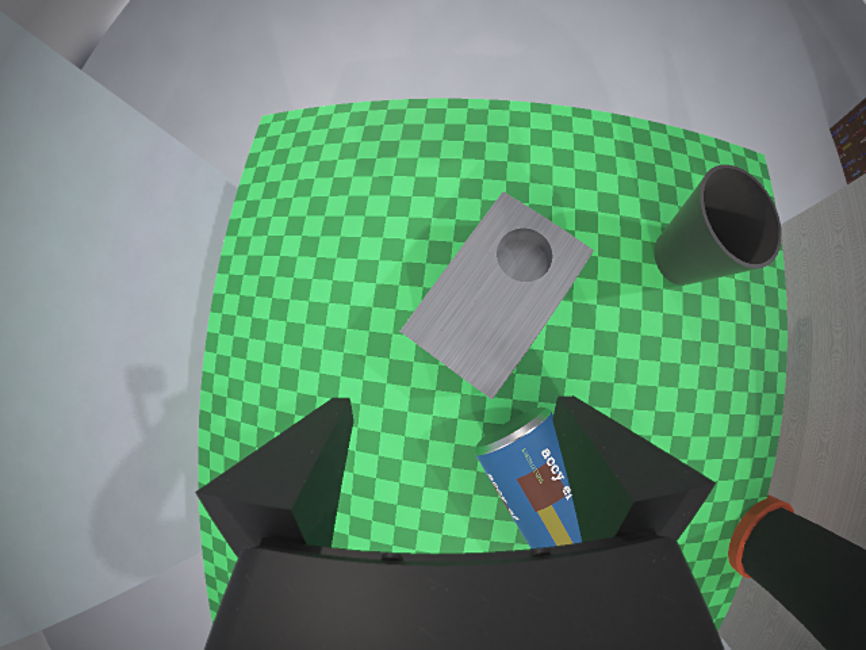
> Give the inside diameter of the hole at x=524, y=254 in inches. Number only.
1.5
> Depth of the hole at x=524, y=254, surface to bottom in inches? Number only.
1.0
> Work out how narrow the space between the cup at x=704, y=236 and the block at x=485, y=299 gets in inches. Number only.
3.0
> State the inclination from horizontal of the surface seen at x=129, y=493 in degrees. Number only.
90
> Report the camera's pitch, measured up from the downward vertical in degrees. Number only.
11
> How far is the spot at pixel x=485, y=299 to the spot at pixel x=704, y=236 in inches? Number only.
6.3
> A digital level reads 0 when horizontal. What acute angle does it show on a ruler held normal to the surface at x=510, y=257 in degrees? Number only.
90
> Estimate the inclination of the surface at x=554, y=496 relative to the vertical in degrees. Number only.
83
